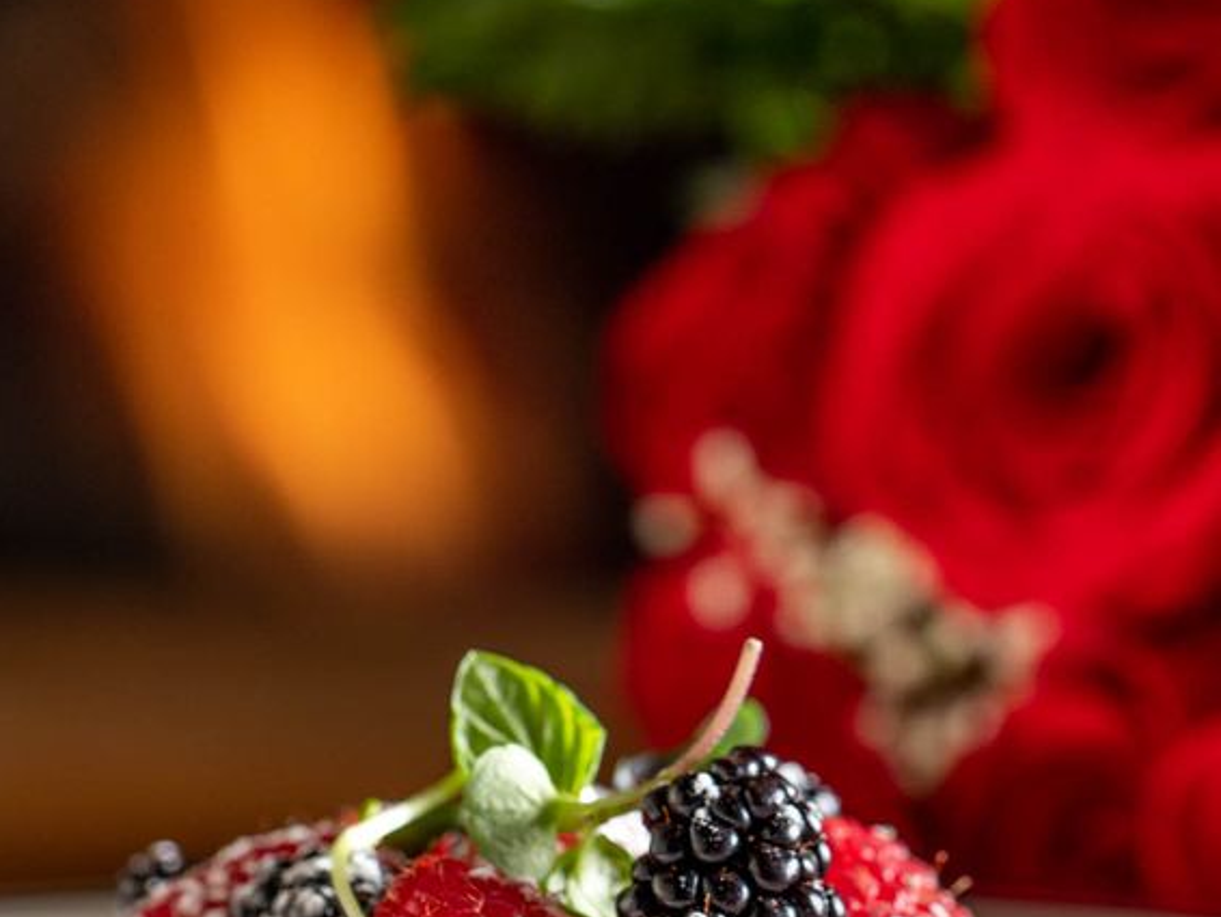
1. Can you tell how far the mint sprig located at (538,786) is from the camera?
approximately 43 centimeters
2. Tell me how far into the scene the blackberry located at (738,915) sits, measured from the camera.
approximately 42 centimeters
